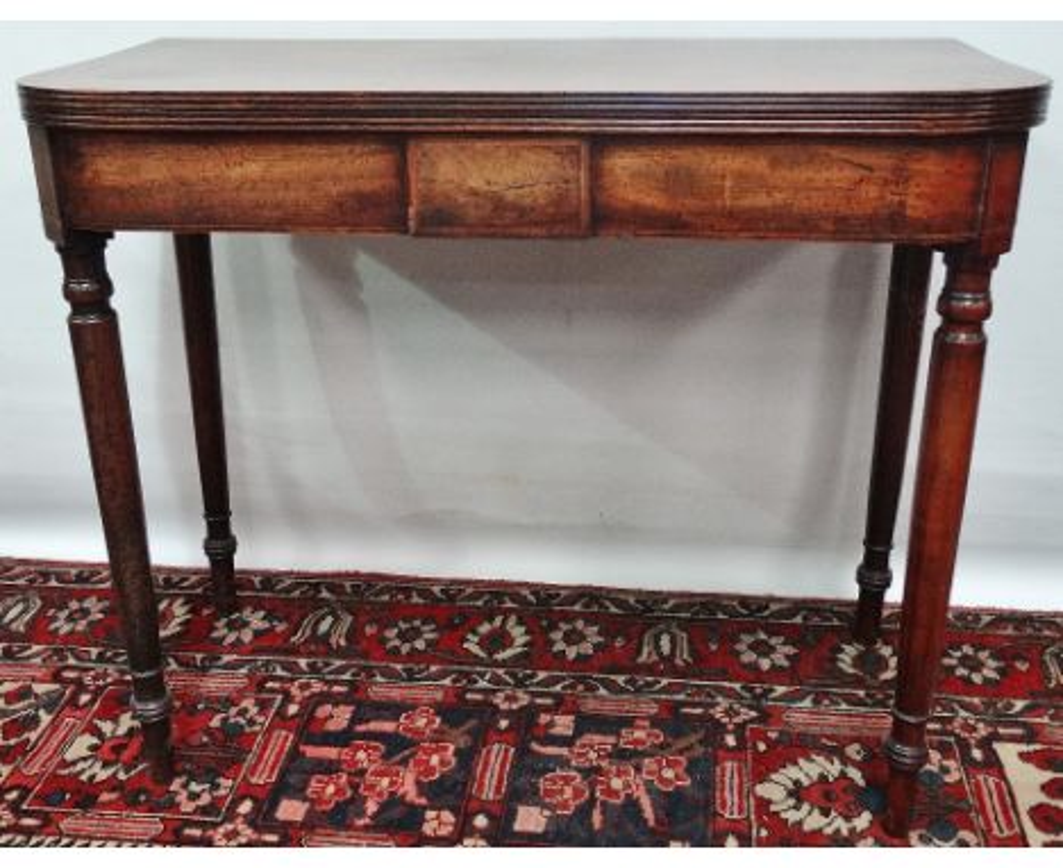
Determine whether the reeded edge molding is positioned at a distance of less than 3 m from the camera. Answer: yep
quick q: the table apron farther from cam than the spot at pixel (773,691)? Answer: nope
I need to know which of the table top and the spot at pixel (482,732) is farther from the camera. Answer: the spot at pixel (482,732)
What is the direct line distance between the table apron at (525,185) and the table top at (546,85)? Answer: around 0.09 m
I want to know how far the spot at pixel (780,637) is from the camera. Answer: around 2.29 m
